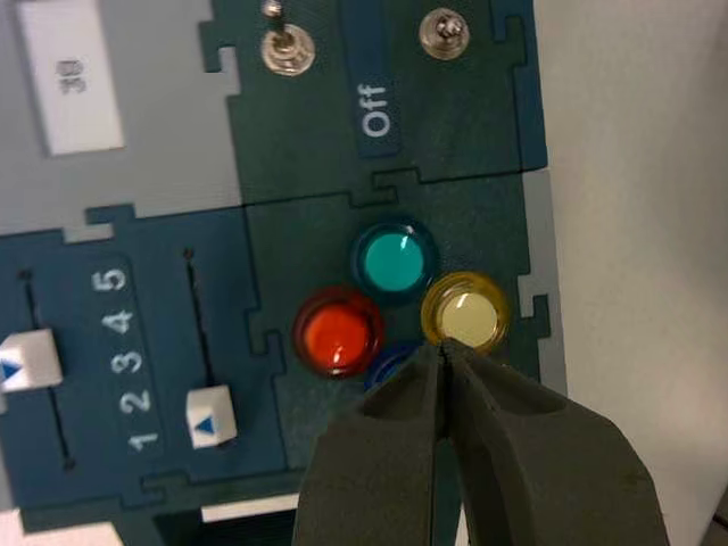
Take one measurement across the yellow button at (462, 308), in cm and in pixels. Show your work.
Physical size ~ 3.2 cm
Opposite edges: (423, 302), (509, 317)
Apparent size = sqrt((509 - 423)**2 + (317 - 302)**2) = 87 px
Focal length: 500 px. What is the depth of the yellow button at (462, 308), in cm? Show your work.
Distance from the camera = focal length * physical size / apparent size = 500 * 3.2 / 87 = 18.4 cm
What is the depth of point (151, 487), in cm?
18.2
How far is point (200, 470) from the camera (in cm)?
18.3
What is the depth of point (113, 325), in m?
0.174
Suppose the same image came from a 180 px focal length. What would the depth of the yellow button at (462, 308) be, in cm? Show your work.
Distance from the camera = focal length * physical size / apparent size = 180 * 3.2 / 87 = 6.6 cm
